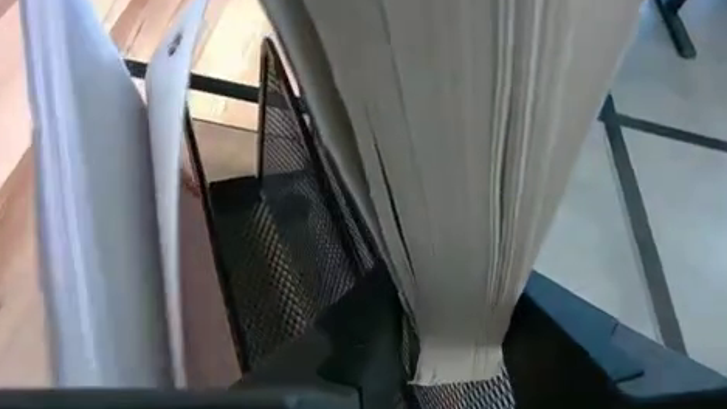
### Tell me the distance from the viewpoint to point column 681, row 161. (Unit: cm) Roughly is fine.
176 centimetres

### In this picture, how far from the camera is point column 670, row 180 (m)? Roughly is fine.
1.70 metres

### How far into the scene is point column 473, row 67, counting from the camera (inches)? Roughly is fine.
2 inches

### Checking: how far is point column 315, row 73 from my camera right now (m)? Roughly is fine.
0.06 metres

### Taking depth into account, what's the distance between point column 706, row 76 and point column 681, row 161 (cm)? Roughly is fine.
68 centimetres

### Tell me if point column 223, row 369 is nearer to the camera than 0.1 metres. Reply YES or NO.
NO

